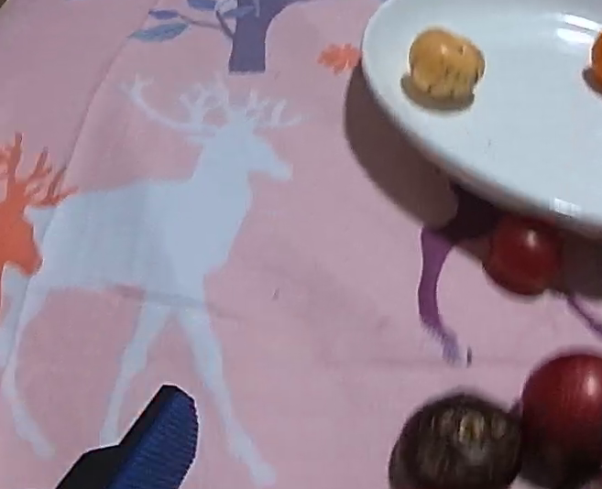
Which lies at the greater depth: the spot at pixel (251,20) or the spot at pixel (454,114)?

spot at pixel (251,20)

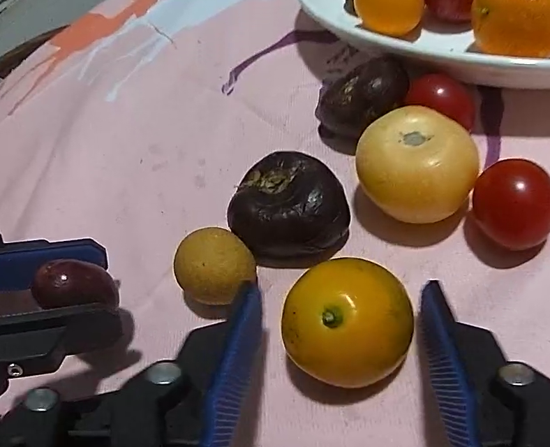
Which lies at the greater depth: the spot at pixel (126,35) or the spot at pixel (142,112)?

spot at pixel (126,35)

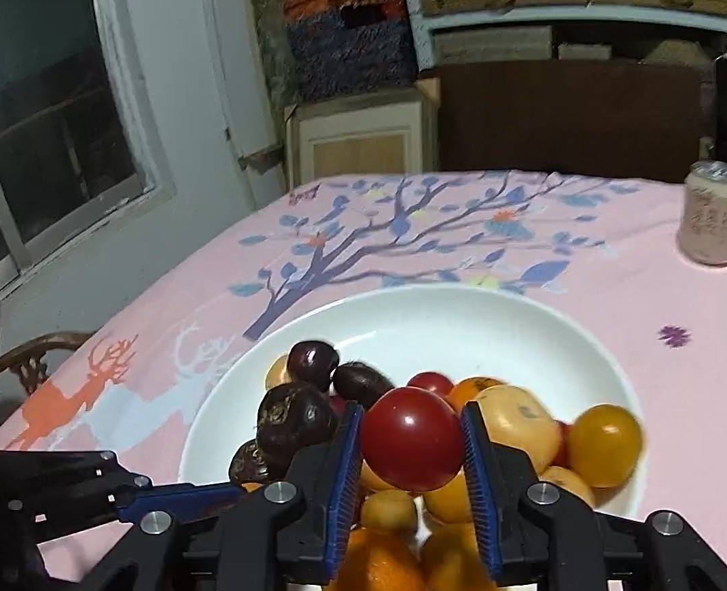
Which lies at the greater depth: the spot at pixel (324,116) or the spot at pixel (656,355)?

spot at pixel (324,116)

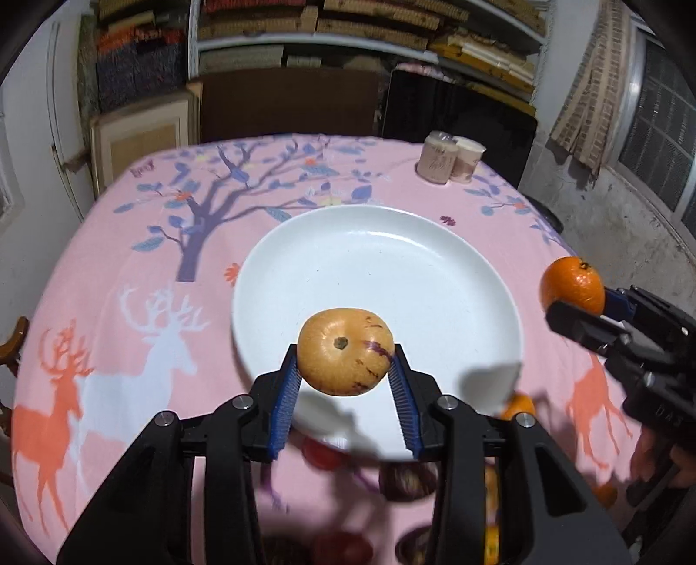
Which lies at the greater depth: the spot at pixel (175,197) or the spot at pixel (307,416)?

spot at pixel (175,197)

